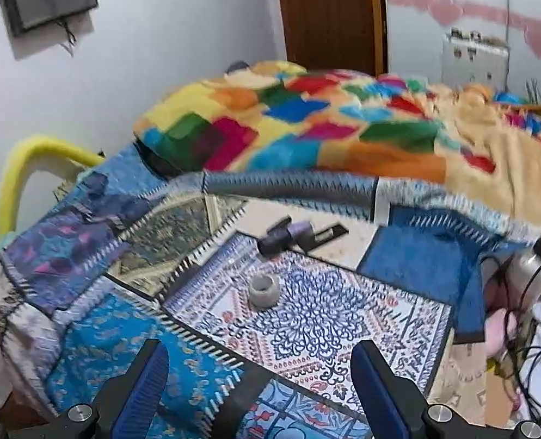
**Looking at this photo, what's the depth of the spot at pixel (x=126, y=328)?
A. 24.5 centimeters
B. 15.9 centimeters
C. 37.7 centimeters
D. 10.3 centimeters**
C

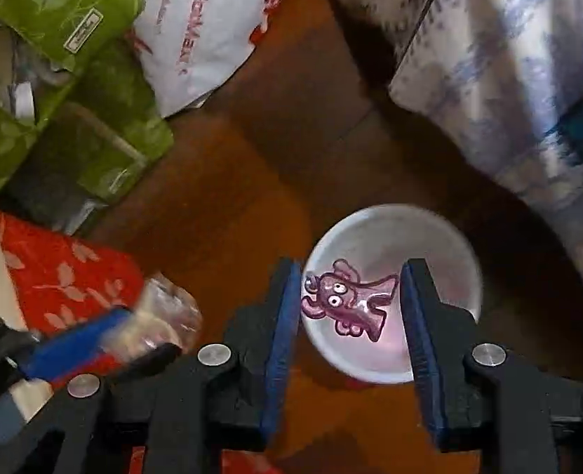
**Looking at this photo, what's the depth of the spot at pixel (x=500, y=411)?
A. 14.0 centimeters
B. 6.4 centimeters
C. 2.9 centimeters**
B

